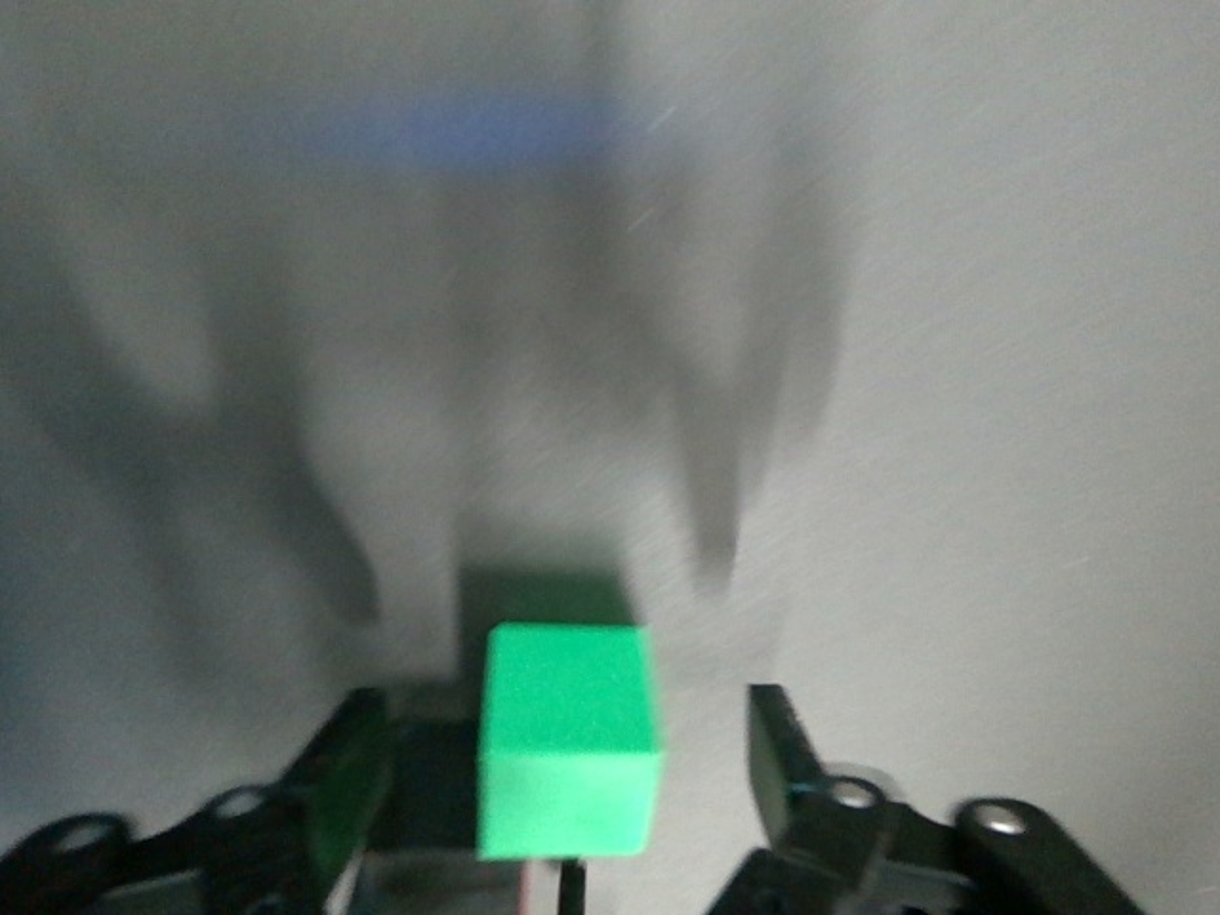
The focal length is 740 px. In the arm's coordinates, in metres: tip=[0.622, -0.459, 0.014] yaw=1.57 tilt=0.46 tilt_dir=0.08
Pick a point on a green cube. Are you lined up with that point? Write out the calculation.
Green cube: at (569, 742)
Going straight down, the gripper lands at: (569, 745)
Gap right in the image ≈ 0.001 m
Gap up in the image ≈ 0.025 m
Image right, in the arm's axes = (cos(yaw), sin(yaw)) = (cos(1.57), sin(1.57)) = (0.001, 1.000)
Image up, in the arm's axes = (-sin(yaw), cos(yaw)) = (-1.000, 0.001)
Move = gap right × image right + gap up × image up = 0.001 × (0.001, 1.000) + 0.025 × (-1.000, 0.001) = (-0.025, 0.001) m
Target = tip + move = (0.622, -0.459) + (-0.025, 0.001) = (0.597, -0.458) m
Distance to move = √((-0.025)² + 0.001²) = 0.025 m
Lined up (within 0.02 m)? 0.025 ≥ 0.02, so no
